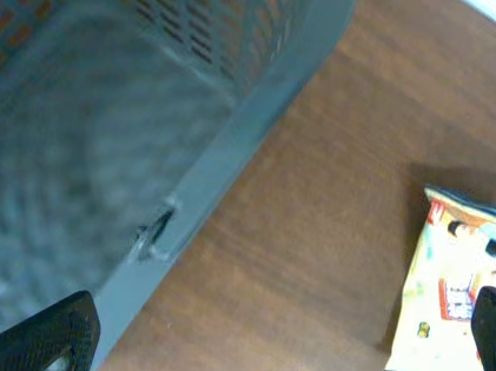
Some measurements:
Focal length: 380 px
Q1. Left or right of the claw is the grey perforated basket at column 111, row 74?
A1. Left.

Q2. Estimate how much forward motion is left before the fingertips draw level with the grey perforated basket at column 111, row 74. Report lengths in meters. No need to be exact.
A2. 0.33 meters.

